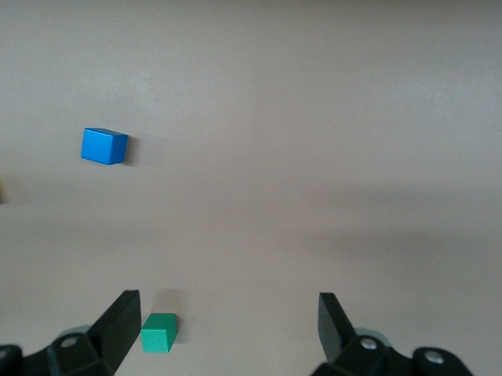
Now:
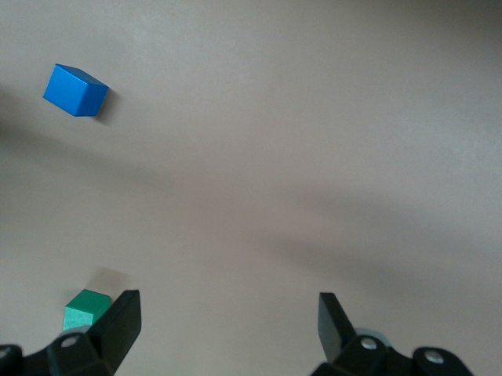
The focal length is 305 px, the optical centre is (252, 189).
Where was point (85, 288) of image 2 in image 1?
[152, 312]
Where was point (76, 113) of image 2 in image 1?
[109, 162]
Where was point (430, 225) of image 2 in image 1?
[431, 166]
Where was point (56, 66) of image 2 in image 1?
[86, 130]
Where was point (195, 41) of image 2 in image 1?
[187, 77]
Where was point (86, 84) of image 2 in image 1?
[112, 136]
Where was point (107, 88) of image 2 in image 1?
[127, 136]
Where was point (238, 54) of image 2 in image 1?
[223, 76]
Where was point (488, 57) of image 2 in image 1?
[428, 12]
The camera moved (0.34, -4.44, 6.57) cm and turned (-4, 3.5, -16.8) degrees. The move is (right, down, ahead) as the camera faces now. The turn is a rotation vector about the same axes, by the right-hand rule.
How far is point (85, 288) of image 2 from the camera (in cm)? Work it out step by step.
In image 1: (152, 312)
Lens distortion: small
Corrected for the turn = (152, 312) rotated by (4, -3.5, 16.8) degrees = (105, 254)
Disparity in y = 254 − 288 = -34 px
Pixels from centre = 254 − 189 = 65 px
Depth = (focal length × move down − pixels from centre × move ahead) ÷ disparity = (305 × (-4.44) − 65 × 6.57) ÷ (-34) = (-1354.2 − 427.05) ÷ (-34) = -1781.25 ÷ (-34) = 52.4 cm
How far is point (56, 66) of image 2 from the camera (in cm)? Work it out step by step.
In image 1: (86, 130)
Lens distortion: small
Corrected for the turn = (86, 130) rotated by (4, -3.5, 16.8) degrees = (86, 54)
Disparity in x = 86 − 56 = 30 px
Pixels from centre = 86 − 252 = -166 px
Depth = (focal length × move right − pixels from centre × move ahead) ÷ disparity = (305 × 0.34 − (-166) × 6.57) ÷ 30 = (103.7 − (-1090.62)) ÷ 30 = 1194.32 ÷ 30 = 39.8 cm
